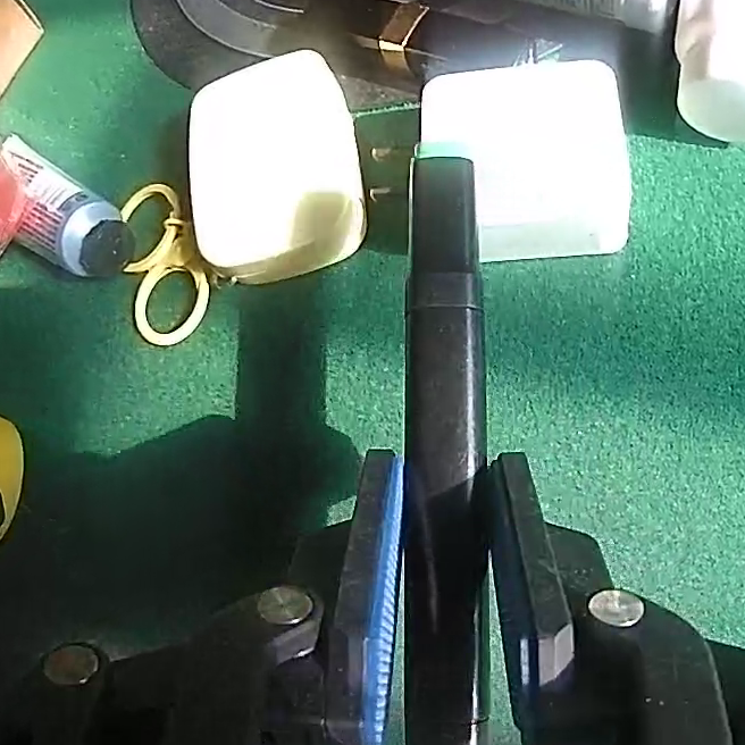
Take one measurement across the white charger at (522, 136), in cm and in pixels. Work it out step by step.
Actual size ≈ 5.0 cm
Edges: (517, 66), (531, 259)
Size in pixels = √((531 − 517)² + (259 − 66)²) = 194 px
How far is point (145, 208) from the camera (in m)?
0.212
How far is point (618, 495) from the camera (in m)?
0.154
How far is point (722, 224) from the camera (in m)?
0.172
